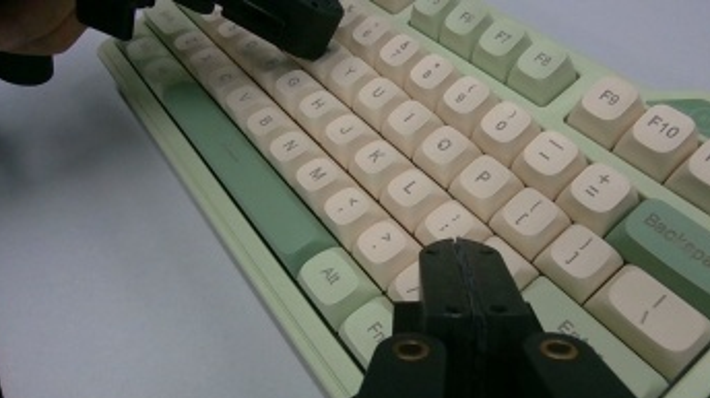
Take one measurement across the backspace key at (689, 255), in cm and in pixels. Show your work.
Real size ~ 1.8 cm
Endpoints: (666, 286), (709, 231)
Size in pixels = sqrt((709 - 666)**2 + (286 - 231)**2) = 70 px
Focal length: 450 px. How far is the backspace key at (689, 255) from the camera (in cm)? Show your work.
Distance = focal length * real size / size in pixels = 450 * 1.8 / 70 = 11.6 cm
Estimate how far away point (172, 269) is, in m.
0.18
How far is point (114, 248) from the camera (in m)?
0.19
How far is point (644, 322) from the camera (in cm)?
11.1
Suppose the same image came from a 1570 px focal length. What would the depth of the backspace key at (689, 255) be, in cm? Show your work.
Distance = focal length * real size / size in pixels = 1570 * 1.8 / 70 = 40.4 cm
